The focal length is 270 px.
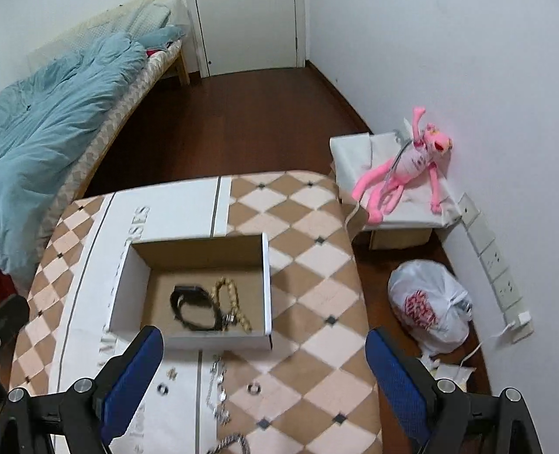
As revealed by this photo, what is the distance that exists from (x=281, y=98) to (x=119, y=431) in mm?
1893

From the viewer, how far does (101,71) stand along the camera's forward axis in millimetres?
803

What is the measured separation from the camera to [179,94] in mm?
1876

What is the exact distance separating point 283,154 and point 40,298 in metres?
1.143

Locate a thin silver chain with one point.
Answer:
(217, 387)

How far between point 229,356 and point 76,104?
84.7cm

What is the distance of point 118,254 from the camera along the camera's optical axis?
0.379 metres

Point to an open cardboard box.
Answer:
[265, 276]

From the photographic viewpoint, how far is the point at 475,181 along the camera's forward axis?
1.988 feet

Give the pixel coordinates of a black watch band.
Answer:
(193, 305)

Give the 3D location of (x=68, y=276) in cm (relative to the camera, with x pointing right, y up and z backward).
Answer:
(-36.0, -7.5, -35.1)

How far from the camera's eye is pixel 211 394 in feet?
0.832

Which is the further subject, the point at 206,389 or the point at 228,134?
the point at 228,134

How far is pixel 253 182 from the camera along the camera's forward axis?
47.1 cm

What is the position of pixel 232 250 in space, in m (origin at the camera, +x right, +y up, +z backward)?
(-0.059, -0.030, -0.331)

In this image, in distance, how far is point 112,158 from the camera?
1.339 meters

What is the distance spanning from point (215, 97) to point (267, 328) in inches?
74.76

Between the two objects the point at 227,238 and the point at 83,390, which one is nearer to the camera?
the point at 83,390

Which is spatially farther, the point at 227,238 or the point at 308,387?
the point at 227,238

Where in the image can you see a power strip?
(496,272)

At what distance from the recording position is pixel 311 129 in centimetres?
141.5

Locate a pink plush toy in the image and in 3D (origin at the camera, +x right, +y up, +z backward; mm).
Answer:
(405, 167), at (401, 196, -781)

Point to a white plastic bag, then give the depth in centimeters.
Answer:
(429, 305), 57.4 centimeters
